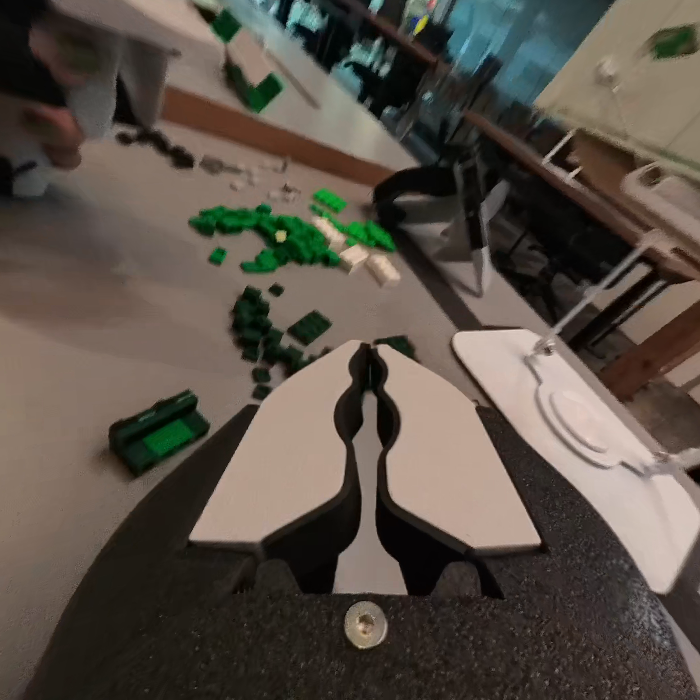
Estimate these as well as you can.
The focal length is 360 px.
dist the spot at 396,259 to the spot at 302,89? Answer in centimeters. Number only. 40.3
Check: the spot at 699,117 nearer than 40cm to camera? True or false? True
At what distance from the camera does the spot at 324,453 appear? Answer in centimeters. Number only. 8.0
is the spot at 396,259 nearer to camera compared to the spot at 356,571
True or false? False
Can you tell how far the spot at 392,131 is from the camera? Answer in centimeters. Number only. 415.6
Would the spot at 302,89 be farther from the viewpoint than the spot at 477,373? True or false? True
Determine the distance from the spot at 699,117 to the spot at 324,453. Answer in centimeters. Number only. 28.7
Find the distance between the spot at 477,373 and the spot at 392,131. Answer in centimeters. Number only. 457.1
